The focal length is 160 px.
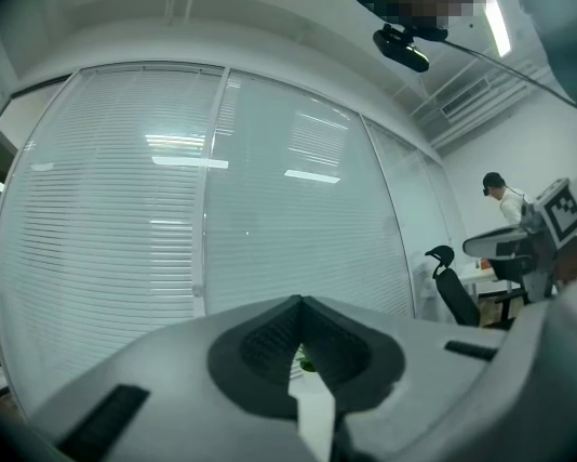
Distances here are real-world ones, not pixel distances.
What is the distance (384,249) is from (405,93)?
2798 millimetres

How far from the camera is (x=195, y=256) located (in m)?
0.48

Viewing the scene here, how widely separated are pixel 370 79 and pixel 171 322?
314.4 cm

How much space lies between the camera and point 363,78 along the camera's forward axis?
156.2cm

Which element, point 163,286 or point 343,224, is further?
point 343,224

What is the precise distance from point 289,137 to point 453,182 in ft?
10.08

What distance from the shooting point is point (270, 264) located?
0.56m

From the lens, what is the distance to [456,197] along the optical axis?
1.87 meters

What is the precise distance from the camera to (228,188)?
0.57 metres

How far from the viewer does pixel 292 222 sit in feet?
2.07

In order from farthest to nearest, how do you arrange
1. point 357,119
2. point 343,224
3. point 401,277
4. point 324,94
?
point 357,119 > point 324,94 > point 401,277 > point 343,224

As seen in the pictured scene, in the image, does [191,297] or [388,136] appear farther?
[388,136]

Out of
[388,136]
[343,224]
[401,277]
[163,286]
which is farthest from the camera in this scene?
[388,136]

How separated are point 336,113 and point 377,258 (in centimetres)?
101.8

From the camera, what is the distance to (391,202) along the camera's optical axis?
0.93m

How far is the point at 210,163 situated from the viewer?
56.0 centimetres

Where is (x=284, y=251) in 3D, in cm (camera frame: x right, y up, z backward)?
(-1.4, -7.5, -59.4)

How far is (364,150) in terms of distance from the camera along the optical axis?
0.96 metres

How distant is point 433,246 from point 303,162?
4.244 ft

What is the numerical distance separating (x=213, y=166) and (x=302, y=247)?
45.7 centimetres

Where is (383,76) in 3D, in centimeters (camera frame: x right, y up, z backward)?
(134.4, 225.6, -153.2)

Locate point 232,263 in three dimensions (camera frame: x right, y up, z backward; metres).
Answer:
(-0.181, -0.106, -0.521)

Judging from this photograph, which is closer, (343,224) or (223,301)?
(223,301)
